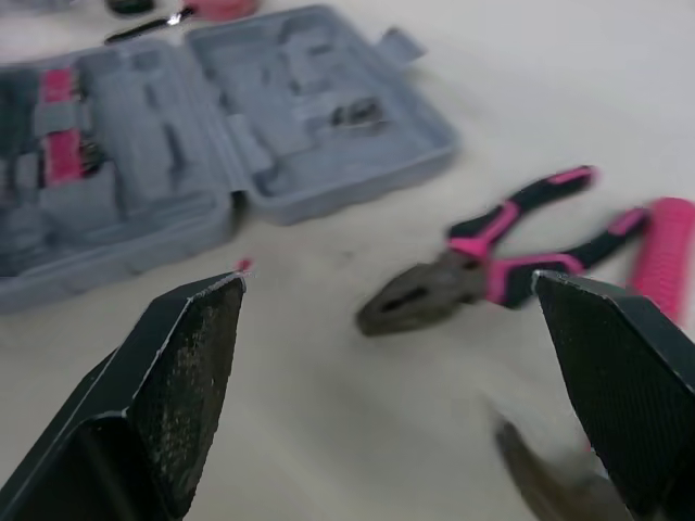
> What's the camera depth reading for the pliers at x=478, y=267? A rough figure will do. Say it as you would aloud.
One hundred ninety-two millimetres
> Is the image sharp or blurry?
Blurry
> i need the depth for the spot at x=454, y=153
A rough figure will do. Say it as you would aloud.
Two hundred forty-nine millimetres
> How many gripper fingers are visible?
Two fingers.
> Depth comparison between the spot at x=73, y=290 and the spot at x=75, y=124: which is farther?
The spot at x=75, y=124
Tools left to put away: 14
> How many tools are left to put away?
There are 14 tools left to put away.
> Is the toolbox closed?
No, it's open.
